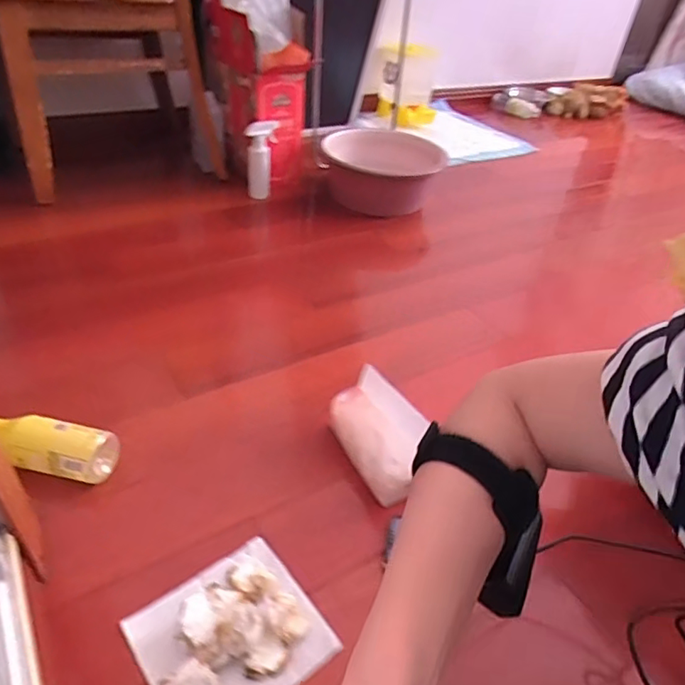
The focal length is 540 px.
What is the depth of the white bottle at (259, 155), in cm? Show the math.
Edge pixels: (264, 120), (254, 199)
True size ≈ 20.8 cm
Size in pixels = √((264 - 254)² + (199 - 120)²) = 80 px
Distance = focal length · true size / size in pixels = 540 · 20.8 / 80 = 140.4 cm
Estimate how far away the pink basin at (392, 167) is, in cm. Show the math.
Edge pixels: (323, 155), (447, 155)
True size ≈ 33.3 cm
Size in pixels = 447 - 323 = 124 px
Distance = focal length · true size / size in pixels = 540 · 33.3 / 124 = 145.0 cm
